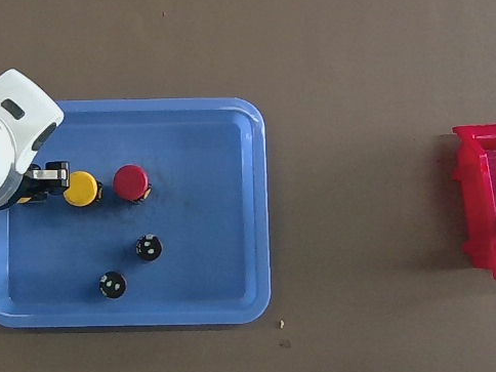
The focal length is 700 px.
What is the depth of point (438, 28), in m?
0.878
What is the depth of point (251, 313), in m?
0.819
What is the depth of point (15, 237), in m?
0.847
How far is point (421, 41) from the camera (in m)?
0.877
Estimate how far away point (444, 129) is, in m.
0.854
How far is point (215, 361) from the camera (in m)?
0.834
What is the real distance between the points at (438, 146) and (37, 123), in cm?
51.1
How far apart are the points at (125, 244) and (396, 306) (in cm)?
33.2
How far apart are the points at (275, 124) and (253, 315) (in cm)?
23.2
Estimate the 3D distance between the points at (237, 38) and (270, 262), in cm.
27.9
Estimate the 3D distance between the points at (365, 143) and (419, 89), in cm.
10.1
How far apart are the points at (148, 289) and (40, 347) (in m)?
0.146
